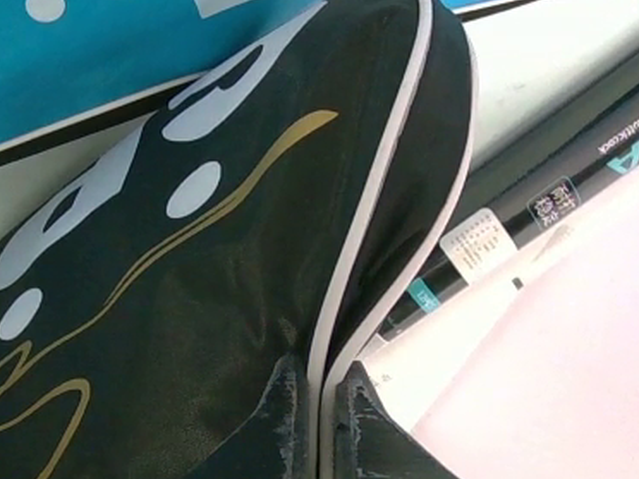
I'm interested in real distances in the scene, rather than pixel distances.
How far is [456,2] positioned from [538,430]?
0.63 metres

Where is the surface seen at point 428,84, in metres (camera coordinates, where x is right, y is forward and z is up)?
(0.026, 0.165, 0.037)

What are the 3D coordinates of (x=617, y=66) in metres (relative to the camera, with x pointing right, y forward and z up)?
(0.213, 0.485, 0.123)

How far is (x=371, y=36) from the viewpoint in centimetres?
18.0

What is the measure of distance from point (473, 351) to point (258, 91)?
0.74 m

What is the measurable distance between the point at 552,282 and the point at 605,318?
7.5cm

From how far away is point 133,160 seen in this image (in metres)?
0.26

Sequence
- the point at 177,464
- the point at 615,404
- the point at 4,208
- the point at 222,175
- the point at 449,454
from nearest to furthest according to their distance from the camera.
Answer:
the point at 177,464, the point at 222,175, the point at 4,208, the point at 615,404, the point at 449,454

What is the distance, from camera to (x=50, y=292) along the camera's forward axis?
0.24 m

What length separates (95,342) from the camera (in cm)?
20.1

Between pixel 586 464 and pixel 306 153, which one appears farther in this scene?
pixel 586 464

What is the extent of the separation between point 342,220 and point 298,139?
3.7 centimetres

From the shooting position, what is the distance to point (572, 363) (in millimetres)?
750

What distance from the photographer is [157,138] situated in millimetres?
254

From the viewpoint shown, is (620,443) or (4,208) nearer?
(4,208)

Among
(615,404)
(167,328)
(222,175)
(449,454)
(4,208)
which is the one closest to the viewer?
(167,328)

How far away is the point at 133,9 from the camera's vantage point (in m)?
0.24

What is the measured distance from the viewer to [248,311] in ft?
0.53

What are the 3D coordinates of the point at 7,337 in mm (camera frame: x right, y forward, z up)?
(-114, 244, -36)

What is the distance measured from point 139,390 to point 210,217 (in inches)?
2.05

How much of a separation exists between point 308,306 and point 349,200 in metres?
0.03

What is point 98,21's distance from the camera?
0.784ft

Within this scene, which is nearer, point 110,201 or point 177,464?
point 177,464
